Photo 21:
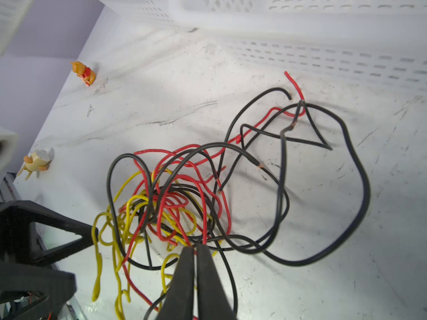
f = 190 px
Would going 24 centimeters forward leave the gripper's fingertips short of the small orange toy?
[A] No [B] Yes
B
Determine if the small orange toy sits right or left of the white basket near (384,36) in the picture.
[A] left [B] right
A
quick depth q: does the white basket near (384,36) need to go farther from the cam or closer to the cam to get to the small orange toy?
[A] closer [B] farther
B
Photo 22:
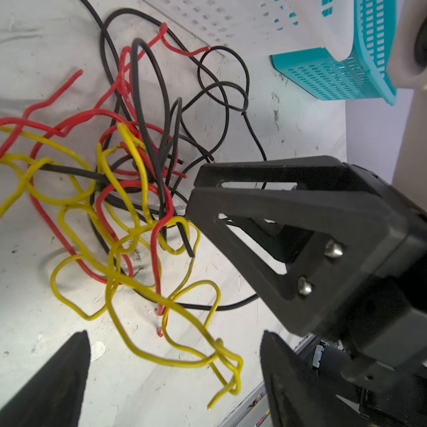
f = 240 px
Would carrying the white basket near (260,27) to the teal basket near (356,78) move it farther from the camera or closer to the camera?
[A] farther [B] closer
A
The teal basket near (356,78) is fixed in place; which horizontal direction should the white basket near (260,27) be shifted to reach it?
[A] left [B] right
B
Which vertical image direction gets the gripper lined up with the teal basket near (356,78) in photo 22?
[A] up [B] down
A
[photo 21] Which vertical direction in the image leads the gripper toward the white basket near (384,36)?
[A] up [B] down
A
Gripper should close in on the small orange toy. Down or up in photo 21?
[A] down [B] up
B
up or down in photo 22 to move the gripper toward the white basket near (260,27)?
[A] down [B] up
B
